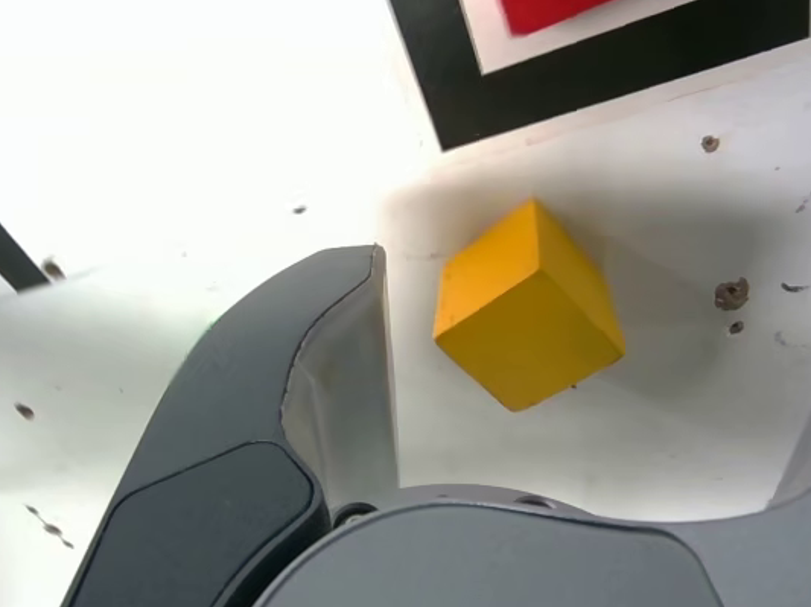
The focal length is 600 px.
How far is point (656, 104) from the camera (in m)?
0.164
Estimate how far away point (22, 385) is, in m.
0.287
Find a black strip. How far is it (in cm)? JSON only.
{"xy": [763, 12], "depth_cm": 14.7}
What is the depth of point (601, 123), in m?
0.169
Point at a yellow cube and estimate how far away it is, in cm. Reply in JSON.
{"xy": [525, 314], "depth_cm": 16.4}
